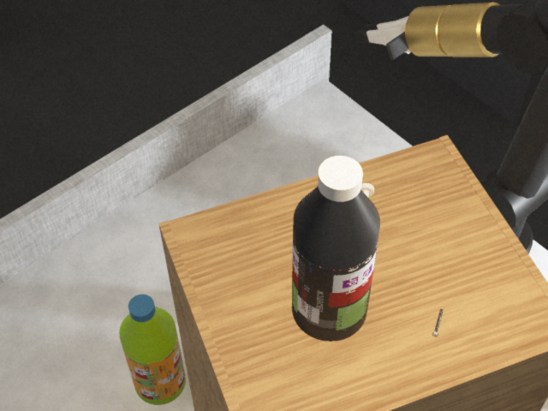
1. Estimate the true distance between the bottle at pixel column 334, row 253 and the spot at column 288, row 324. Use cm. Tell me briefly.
Best guess: 13.1 centimeters.
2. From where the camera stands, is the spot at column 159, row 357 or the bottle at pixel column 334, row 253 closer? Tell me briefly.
The bottle at pixel column 334, row 253 is closest.
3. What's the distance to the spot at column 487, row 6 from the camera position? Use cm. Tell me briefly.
The spot at column 487, row 6 sits about 106.2 centimeters away.
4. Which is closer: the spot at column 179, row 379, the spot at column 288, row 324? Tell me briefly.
The spot at column 288, row 324 is nearer the lens.
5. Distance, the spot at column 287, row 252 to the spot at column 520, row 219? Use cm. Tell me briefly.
roughly 49.6 centimeters
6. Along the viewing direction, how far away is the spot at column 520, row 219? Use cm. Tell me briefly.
It's 115.1 centimeters away.
